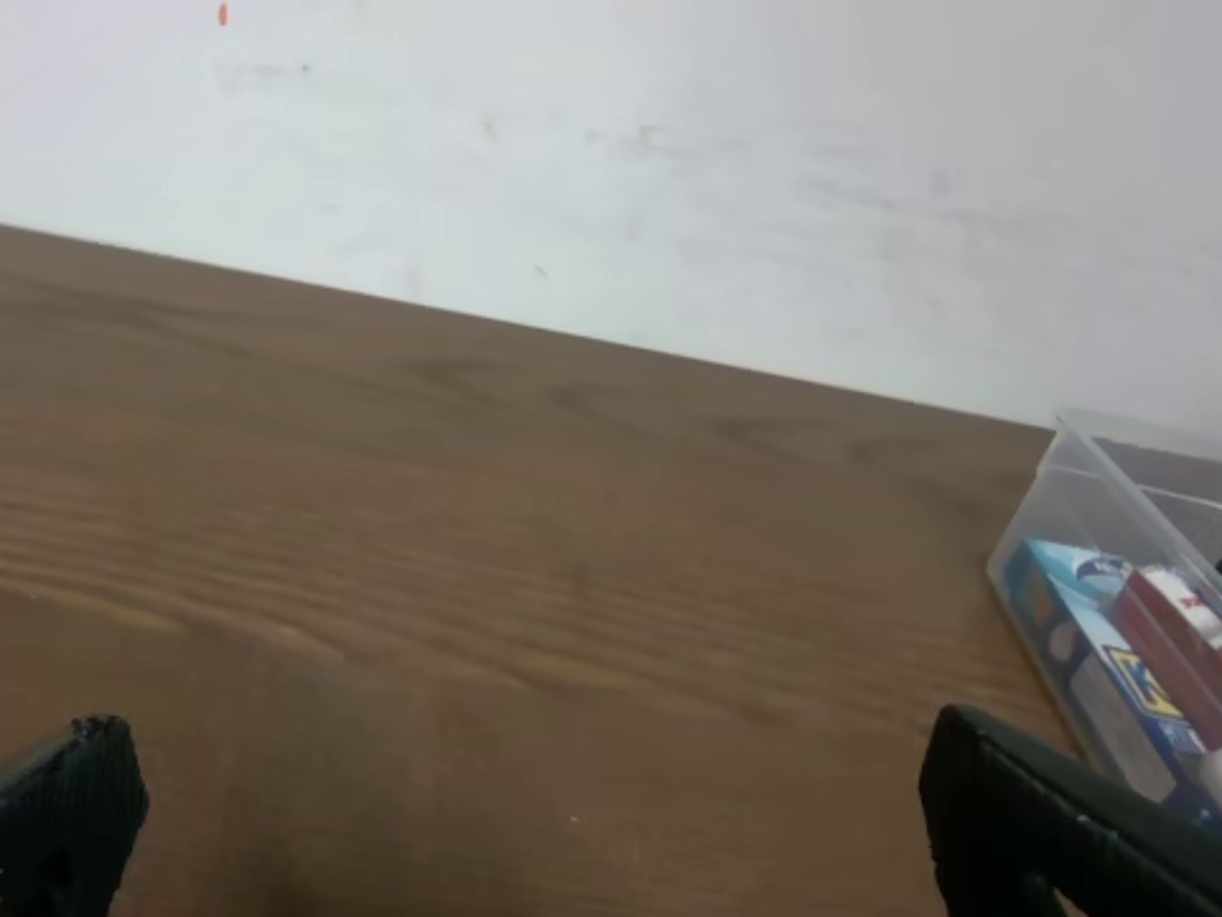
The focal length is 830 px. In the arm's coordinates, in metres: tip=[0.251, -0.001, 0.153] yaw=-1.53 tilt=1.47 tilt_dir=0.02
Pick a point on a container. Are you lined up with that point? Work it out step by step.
Container: pixel (1182, 678)
Going straight down, the gripper lands: below the image
Offset right in the image ≈ 0.296 m
Offset up in the image ≈ 0.170 m
Image right, in the arm's axes = (cos(yaw), sin(yaw)) = (cos(-1.53), sin(-1.53)) = (0.041, -0.999)
Image up, in the arm's axes = (-sin(yaw), cos(yaw)) = (0.999, 0.041)
Move = offset right · image right + offset up · image up = 0.296 · (0.041, -0.999) + 0.170 · (0.999, 0.041) = (0.182, -0.289) m
Goal = tip + move = (0.251, -0.001) + (0.182, -0.289) = (0.433, -0.290) m
Distance to move = √(0.182² + (-0.289)²) = 0.342 m
Lined up (within 0.02 m)? 0.342 ≥ 0.02, so no
